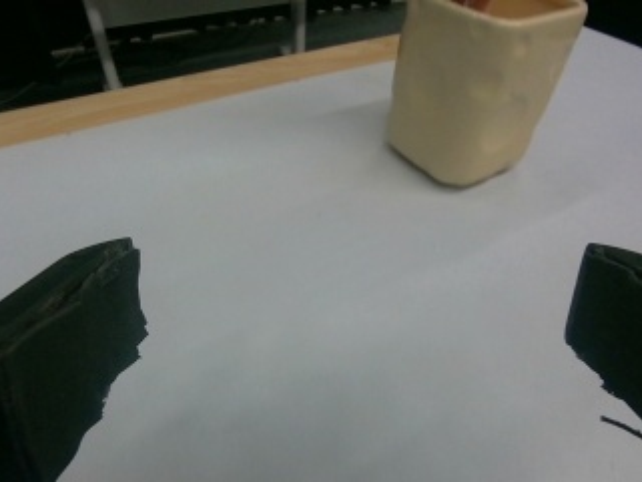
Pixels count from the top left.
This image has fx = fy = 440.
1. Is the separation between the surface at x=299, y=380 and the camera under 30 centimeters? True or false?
true
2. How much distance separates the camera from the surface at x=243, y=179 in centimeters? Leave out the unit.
29.8
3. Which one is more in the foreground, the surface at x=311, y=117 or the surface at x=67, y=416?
surface at x=67, y=416
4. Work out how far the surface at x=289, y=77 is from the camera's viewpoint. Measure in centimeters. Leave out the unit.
45.4
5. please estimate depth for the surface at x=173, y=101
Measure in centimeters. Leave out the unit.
40.9
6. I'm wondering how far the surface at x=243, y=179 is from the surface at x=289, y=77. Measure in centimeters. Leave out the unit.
20.3
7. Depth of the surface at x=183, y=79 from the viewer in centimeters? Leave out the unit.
44.0
